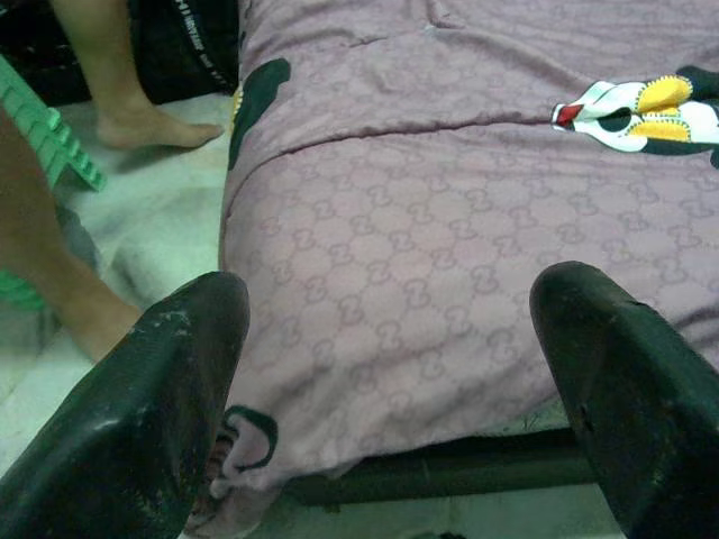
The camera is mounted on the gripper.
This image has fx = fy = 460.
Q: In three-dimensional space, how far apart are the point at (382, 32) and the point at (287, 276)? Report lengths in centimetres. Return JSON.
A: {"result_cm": 24.8}
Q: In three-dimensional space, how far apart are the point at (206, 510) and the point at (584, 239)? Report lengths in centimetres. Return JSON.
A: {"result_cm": 35.7}
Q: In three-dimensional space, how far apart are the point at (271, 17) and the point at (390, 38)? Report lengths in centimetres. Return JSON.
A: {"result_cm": 13.5}
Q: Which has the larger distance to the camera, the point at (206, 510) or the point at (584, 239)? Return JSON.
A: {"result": "point at (206, 510)"}
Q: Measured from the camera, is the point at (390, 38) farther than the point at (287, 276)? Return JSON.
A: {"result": true}
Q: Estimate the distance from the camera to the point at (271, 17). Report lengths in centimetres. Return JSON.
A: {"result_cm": 42.8}
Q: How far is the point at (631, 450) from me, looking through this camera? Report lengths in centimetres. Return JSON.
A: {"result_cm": 6.6}
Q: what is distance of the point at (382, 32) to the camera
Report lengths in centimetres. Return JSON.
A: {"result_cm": 37.6}
